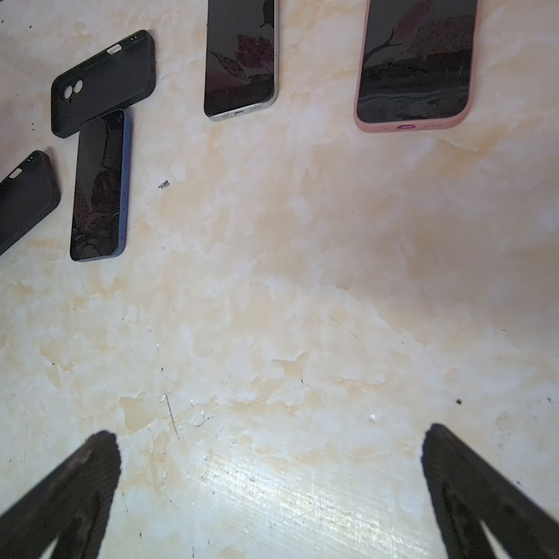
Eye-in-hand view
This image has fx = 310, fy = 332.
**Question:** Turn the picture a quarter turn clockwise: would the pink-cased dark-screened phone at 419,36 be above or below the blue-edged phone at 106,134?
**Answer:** Below

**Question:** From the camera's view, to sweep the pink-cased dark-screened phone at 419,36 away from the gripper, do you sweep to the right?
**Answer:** Yes

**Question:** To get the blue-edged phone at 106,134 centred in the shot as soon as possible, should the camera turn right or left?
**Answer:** Left

